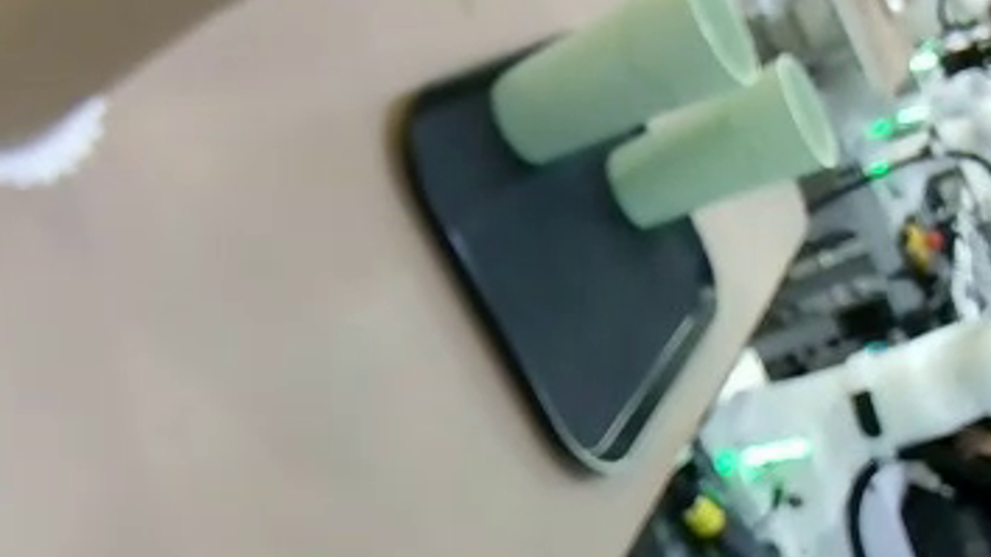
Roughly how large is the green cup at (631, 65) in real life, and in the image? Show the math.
Actual size: about 17.5 cm
Edge pixels: (505, 133), (735, 10)
Size in pixels = sqrt((735 - 505)^2 + (133 - 10)^2) = 261 px
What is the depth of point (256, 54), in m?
0.482
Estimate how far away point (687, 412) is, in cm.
77.1
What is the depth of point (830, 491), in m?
1.171
